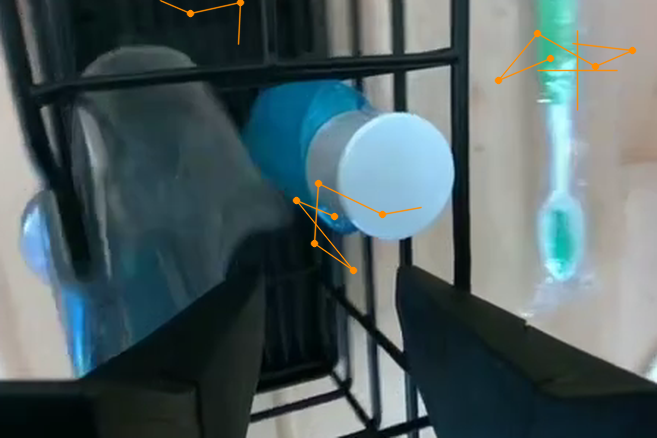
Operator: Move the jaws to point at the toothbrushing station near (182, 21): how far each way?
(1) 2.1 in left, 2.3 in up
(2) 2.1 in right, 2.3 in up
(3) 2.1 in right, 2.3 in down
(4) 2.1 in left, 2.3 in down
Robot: 1
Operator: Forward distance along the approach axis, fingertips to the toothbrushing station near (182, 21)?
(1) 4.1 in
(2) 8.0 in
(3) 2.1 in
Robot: 1
